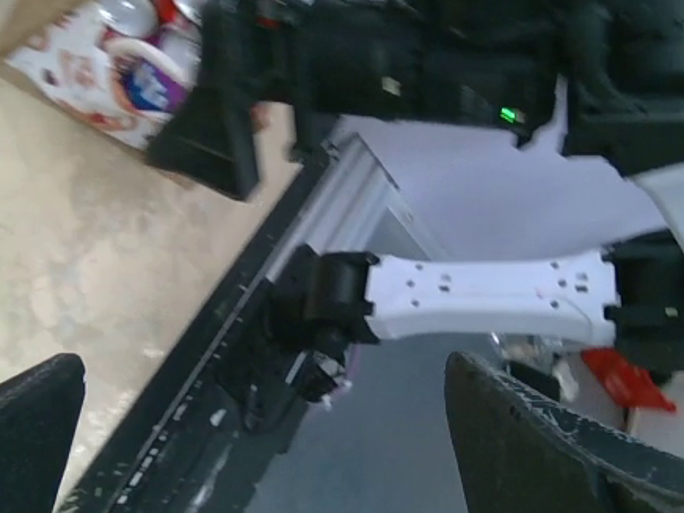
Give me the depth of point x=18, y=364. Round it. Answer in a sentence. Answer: I'd estimate 18 in.
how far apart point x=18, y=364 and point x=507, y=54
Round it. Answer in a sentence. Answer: It comes to 17 in.
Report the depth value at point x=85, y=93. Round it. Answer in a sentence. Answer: Its depth is about 19 in.
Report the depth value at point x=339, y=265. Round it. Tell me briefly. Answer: 22 in or so.
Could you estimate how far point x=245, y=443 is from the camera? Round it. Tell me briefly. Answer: 23 in from the camera.
